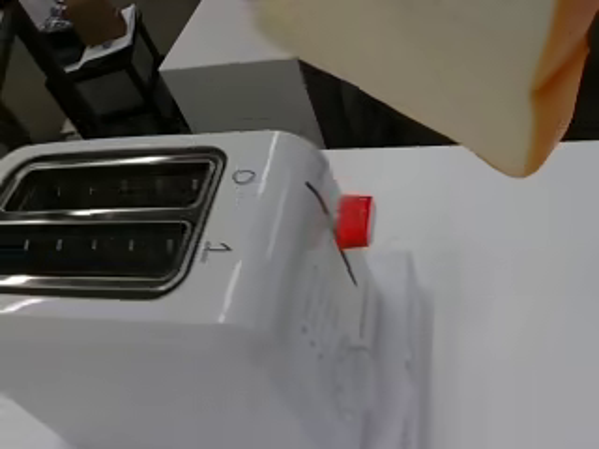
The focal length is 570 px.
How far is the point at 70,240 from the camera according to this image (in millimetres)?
344

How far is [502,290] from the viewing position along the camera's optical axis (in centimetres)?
49.5

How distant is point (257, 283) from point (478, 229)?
1.080 ft

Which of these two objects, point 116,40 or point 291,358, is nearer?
point 291,358

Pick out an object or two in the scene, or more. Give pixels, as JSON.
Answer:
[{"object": "bread", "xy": [410, 64]}]

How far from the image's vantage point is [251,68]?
130.8cm

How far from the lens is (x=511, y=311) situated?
48.1 cm

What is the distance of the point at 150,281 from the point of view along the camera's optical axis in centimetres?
29.0

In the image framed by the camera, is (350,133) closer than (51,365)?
No

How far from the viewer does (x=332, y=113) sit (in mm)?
1374

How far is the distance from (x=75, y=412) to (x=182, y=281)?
15.9cm

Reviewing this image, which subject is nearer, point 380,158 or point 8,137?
point 380,158

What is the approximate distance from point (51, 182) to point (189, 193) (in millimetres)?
107

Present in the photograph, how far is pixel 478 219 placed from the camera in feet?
1.806

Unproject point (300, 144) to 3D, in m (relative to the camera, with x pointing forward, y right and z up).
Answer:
(0.337, -0.001, 0.047)

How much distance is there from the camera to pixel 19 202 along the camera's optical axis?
370 millimetres

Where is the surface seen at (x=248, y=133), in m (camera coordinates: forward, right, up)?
(0.348, -0.033, 0.056)

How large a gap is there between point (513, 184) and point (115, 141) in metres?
0.383
